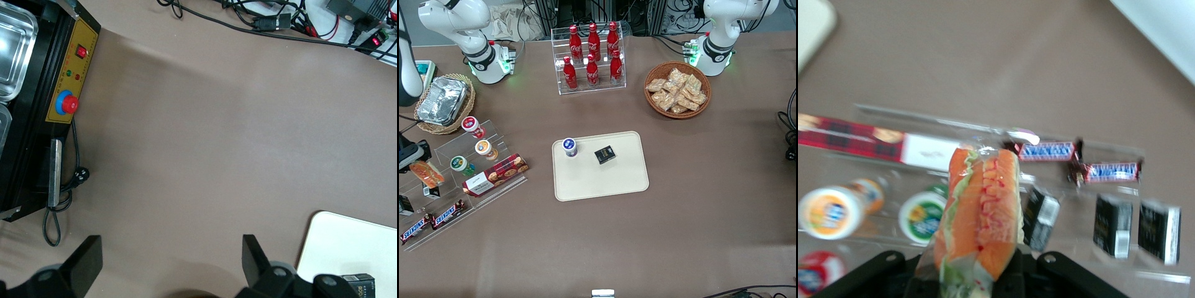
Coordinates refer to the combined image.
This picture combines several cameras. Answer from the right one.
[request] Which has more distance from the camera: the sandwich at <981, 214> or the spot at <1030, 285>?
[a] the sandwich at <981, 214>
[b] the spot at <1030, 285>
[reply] a
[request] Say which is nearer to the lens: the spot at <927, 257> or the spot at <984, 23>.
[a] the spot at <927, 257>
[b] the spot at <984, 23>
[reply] a
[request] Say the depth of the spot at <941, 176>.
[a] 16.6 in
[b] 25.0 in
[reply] a
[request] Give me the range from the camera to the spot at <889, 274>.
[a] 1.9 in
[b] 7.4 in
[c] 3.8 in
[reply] c
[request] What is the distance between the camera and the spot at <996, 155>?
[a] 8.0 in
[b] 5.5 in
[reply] b
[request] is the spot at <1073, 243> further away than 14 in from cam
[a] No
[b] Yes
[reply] b
